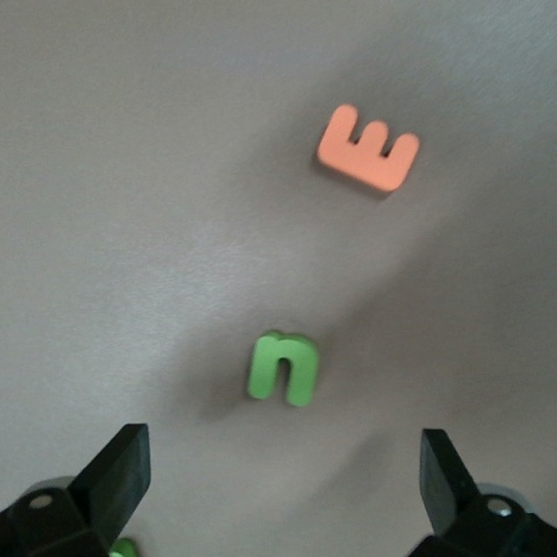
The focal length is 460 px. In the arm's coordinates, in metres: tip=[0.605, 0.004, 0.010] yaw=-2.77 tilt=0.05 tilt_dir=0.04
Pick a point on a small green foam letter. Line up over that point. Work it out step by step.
Small green foam letter: pixel (275, 345)
Where the gripper would land: (289, 433)
Error right in the image: about -0.004 m
Error up in the image: about 0.037 m
Image right, in the arm's axes = (cos(yaw), sin(yaw)) = (cos(-2.77), sin(-2.77)) = (-0.932, -0.363)
Image up, in the arm's axes = (-sin(yaw), cos(yaw)) = (0.363, -0.932)
Move = error right * image right + error up * image up = -0.004 * (-0.932, -0.363) + 0.037 * (0.363, -0.932) = (0.017, -0.033) m
New position = tip + move = (0.605, 0.004) + (0.017, -0.033) = (0.622, -0.029) m
Distance to move = sqrt(0.017^2 + (-0.033)^2) = 0.037 m
Lined up before moving (within 0.02 m)? 0.037 >= 0.02, so no
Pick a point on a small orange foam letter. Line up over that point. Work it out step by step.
Small orange foam letter: pixel (360, 158)
Where the gripper would land: (289, 433)
Error right in the image: about 0.028 m
Error up in the image: about 0.102 m
Image right, in the arm's axes = (cos(yaw), sin(yaw)) = (cos(-2.77), sin(-2.77)) = (-0.932, -0.363)
Image up, in the arm's axes = (-sin(yaw), cos(yaw)) = (0.363, -0.932)
Move = error right * image right + error up * image up = 0.028 * (-0.932, -0.363) + 0.102 * (0.363, -0.932) = (0.011, -0.105) m
New position = tip + move = (0.605, 0.004) + (0.011, -0.105) = (0.616, -0.101) m
Distance to move = sqrt(0.011^2 + (-0.105)^2) = 0.106 m
Lined up before moving (within 0.02 m)? 0.106 >= 0.02, so no
